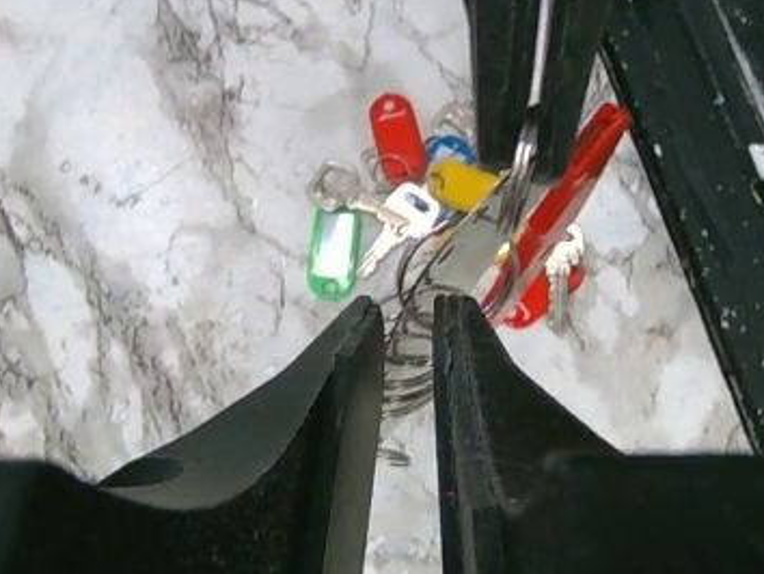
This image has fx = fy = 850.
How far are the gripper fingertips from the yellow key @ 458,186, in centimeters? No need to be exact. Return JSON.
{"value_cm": 26}
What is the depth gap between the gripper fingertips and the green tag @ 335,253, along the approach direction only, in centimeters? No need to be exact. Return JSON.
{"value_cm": 16}
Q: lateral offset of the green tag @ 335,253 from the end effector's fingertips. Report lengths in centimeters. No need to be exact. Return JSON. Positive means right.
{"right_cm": -5}
